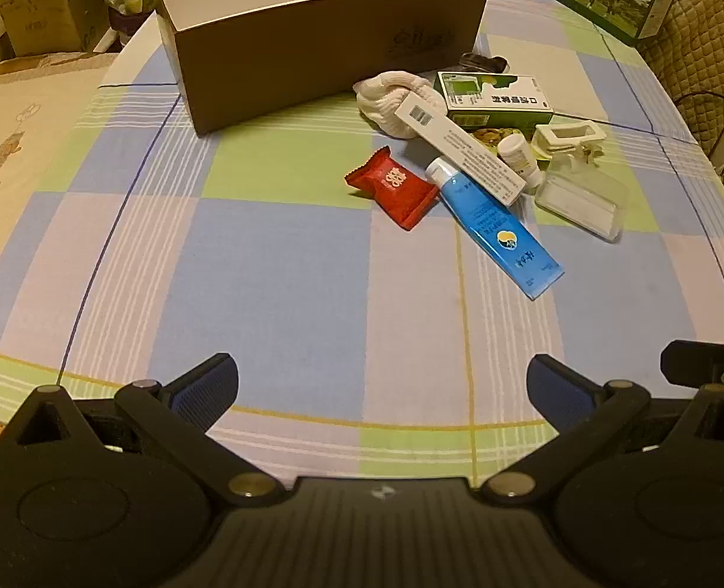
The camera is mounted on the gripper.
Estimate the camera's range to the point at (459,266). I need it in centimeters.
The point at (459,266) sits about 34.1 cm away.

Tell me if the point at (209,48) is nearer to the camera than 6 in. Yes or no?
No

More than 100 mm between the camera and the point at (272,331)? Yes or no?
Yes

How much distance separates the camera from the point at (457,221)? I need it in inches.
Depth: 14.3 in.

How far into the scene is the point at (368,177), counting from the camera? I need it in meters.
It's roughly 0.352 m from the lens.

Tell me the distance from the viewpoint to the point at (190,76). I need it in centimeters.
Looks like 33.4 cm.

